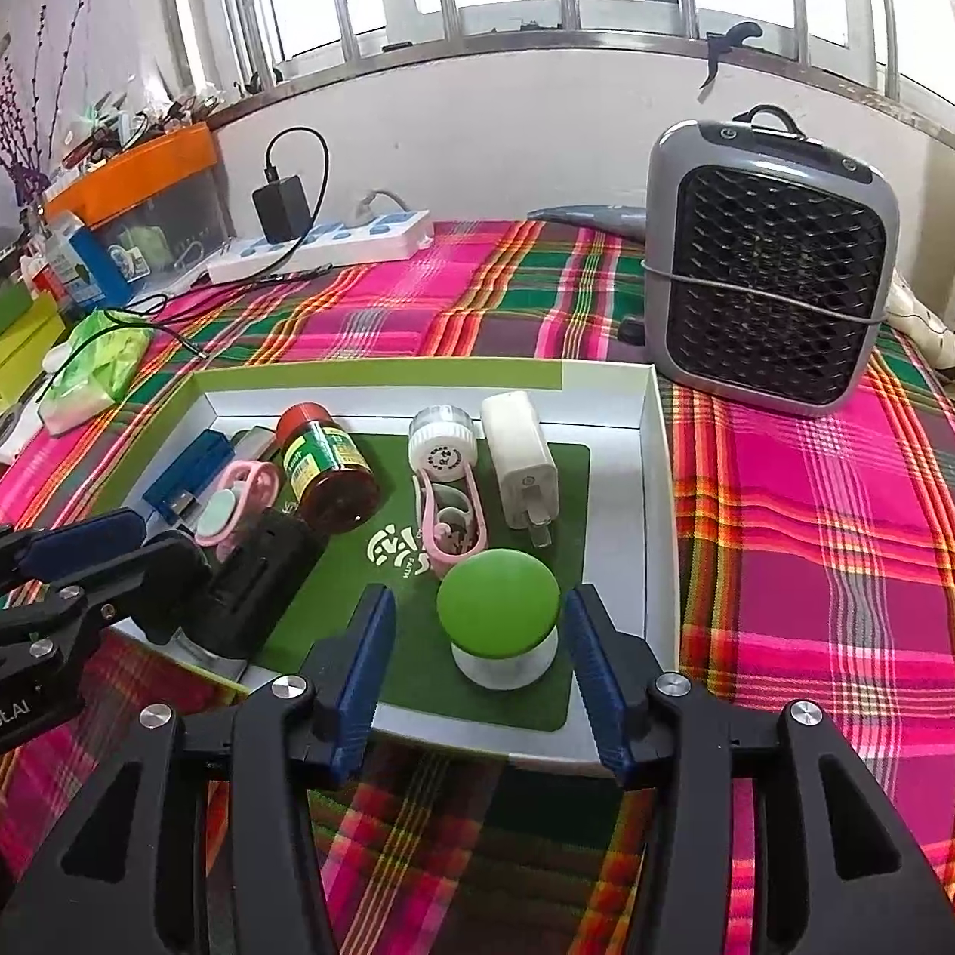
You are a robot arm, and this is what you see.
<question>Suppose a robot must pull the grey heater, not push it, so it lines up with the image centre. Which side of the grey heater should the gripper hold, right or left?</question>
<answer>left</answer>
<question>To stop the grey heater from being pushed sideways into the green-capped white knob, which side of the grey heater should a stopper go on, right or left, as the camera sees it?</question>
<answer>left</answer>
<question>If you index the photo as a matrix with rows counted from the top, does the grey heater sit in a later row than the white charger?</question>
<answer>no</answer>
